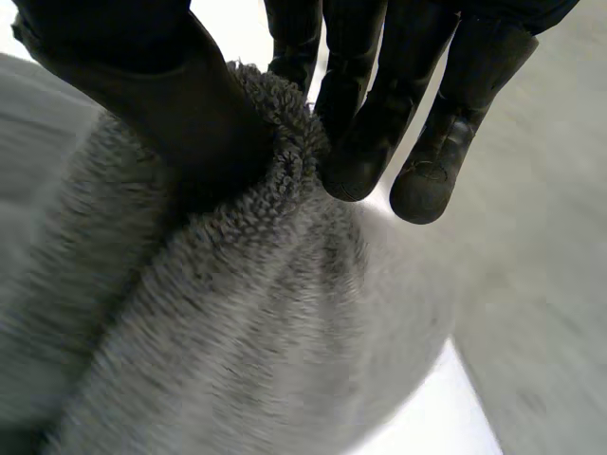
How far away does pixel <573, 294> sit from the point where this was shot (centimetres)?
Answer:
The depth is 53.8 cm.
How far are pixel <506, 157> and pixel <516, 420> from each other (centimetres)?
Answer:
Around 41.3 cm, point to point.
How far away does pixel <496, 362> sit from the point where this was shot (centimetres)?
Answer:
57.8 cm or so.
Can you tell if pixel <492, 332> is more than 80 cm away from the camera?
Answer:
no
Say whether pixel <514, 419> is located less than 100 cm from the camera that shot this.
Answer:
yes
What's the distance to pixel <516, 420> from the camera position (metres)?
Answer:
About 0.549 m from the camera.
